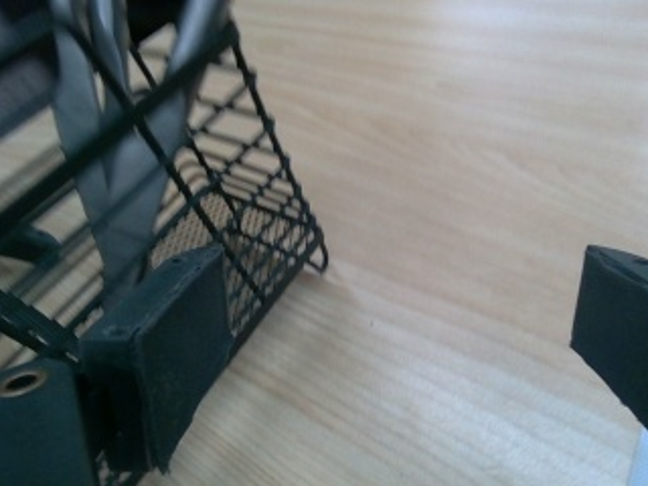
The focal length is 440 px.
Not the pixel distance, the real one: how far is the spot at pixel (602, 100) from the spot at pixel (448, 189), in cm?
about 11.8 centimetres
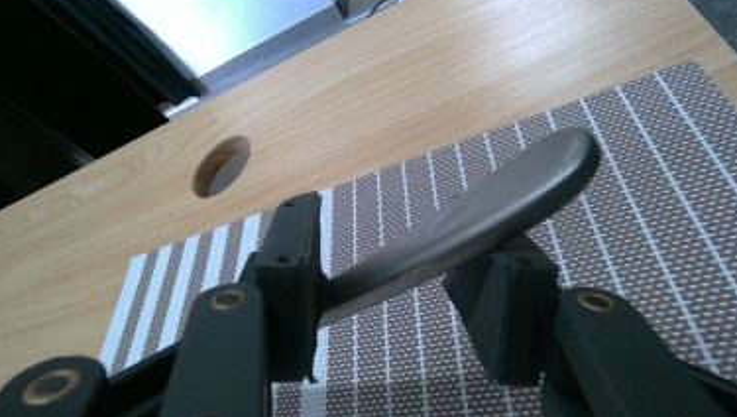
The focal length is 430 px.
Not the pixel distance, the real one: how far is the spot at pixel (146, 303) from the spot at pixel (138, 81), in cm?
about 173.5 centimetres
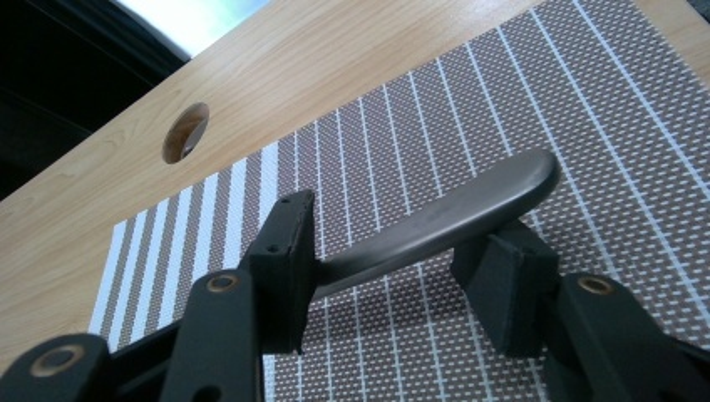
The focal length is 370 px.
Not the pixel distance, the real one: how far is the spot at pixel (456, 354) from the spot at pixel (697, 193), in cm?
about 7.4 centimetres
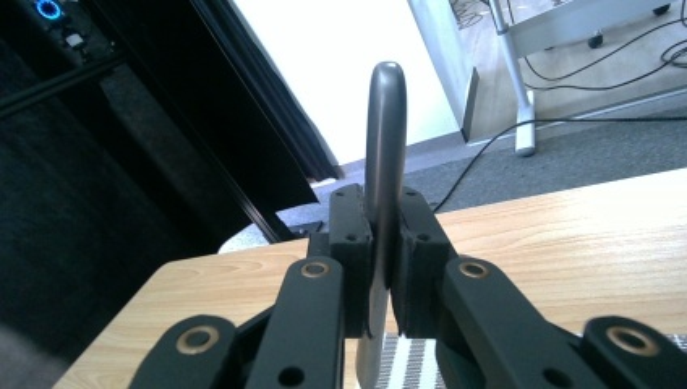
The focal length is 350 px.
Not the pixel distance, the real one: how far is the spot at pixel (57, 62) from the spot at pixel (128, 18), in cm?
about 28.0 centimetres
